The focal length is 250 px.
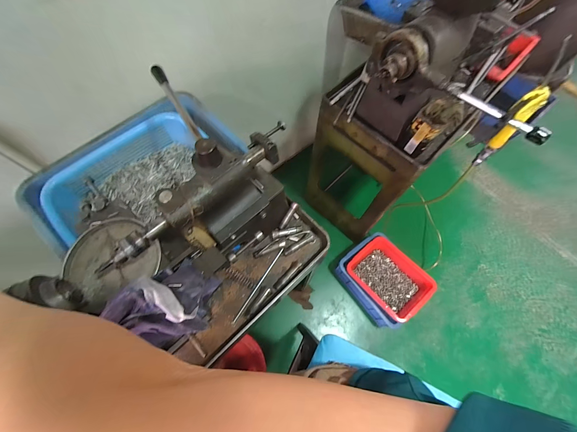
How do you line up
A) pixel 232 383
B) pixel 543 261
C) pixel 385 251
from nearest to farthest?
1. pixel 232 383
2. pixel 385 251
3. pixel 543 261

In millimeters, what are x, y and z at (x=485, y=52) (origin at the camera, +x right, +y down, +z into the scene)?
(500, -417, 635)

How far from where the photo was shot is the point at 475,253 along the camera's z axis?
1324 millimetres

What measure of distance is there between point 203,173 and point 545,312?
1.681 m

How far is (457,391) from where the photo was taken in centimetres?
106.5

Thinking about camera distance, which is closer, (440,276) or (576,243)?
(440,276)

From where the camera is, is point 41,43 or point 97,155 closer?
point 41,43

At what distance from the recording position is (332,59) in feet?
3.670

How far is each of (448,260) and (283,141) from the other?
104.1 centimetres

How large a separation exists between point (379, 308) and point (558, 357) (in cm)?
86.0

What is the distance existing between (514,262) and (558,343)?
38.1 centimetres

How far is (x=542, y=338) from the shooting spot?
1.155m

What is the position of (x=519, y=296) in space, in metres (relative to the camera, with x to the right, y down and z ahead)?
(1.138, 0.399, 1.230)

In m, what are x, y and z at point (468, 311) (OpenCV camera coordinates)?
(0.857, 0.456, 1.194)

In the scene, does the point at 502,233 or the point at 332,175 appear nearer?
the point at 332,175

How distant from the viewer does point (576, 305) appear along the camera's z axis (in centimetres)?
122.5

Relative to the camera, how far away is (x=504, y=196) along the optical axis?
1.449 meters

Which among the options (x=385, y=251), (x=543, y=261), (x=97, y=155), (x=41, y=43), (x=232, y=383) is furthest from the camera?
(x=543, y=261)

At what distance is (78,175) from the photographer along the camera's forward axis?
20.97 inches

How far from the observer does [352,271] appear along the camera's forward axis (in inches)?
43.71

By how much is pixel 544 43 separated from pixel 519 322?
1.638 meters

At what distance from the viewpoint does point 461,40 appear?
0.579 metres

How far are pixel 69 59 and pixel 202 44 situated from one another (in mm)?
280
